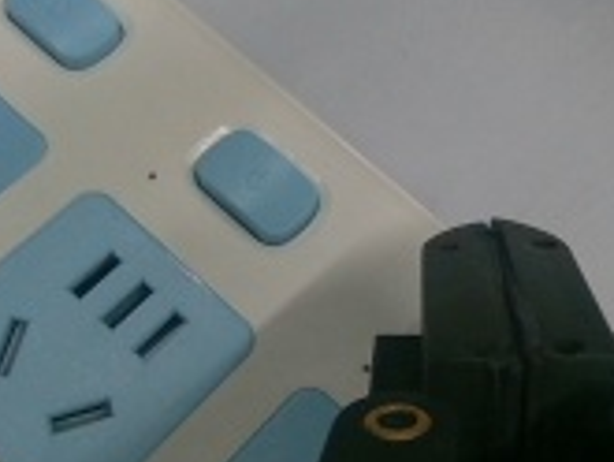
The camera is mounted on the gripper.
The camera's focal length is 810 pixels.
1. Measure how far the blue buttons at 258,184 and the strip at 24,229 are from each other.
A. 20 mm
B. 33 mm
B.
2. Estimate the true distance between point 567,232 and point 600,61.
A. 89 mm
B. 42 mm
B.
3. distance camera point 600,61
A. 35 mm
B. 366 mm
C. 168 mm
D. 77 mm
C.
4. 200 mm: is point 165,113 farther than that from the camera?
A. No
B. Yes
A.
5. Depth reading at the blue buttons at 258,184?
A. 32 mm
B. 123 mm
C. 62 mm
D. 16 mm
B.
